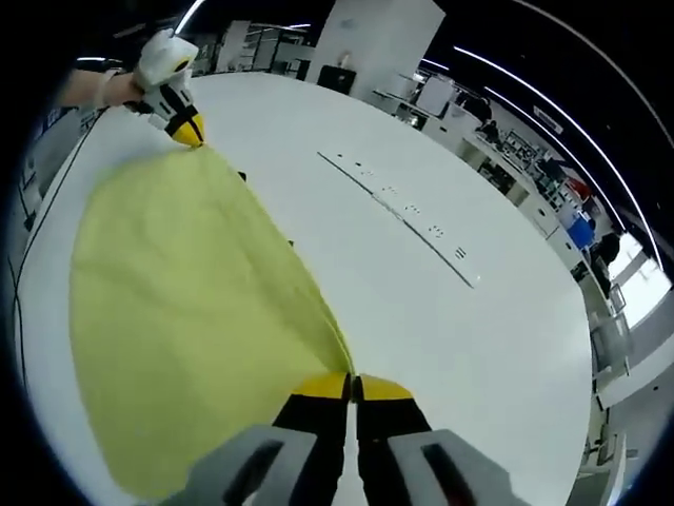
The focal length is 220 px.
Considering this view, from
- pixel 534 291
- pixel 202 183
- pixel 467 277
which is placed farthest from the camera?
pixel 534 291

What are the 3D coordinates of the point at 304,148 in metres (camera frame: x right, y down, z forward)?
(-0.069, -0.191, 0.308)

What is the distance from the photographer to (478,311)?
0.209 m

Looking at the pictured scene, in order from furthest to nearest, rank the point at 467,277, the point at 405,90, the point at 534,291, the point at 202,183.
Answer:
the point at 405,90 → the point at 534,291 → the point at 467,277 → the point at 202,183

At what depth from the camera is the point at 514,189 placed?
316.1 cm

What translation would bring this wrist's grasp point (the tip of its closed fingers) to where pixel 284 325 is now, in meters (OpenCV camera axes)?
(-0.050, -0.021, 0.001)

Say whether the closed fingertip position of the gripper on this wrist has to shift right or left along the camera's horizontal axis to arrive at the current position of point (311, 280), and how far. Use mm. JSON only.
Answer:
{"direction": "left", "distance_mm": 37}

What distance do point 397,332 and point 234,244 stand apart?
0.469ft

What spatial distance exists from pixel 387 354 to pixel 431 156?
0.549m

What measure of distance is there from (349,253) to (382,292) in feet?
0.152

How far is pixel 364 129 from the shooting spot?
47.7cm

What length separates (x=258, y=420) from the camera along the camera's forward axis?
93 millimetres

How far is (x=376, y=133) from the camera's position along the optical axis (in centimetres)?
48.1

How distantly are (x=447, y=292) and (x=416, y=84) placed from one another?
2505 millimetres

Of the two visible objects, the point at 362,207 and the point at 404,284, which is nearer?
the point at 404,284

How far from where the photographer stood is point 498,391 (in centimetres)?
15.4

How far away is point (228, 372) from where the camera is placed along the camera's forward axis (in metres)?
0.101

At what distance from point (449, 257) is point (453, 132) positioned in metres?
1.976

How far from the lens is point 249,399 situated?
98mm

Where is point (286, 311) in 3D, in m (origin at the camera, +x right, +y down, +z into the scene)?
(-0.039, 0.027, 0.133)

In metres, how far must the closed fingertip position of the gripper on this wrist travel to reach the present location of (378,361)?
0.022

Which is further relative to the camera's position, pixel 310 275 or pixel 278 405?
pixel 310 275

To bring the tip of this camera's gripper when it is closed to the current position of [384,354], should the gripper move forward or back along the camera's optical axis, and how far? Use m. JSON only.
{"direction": "forward", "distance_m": 0.022}

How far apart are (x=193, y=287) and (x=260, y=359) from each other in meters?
0.067

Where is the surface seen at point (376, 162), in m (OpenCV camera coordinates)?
(0.047, -0.182, 0.348)

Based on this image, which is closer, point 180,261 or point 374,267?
point 180,261

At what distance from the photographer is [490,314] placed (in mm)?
213
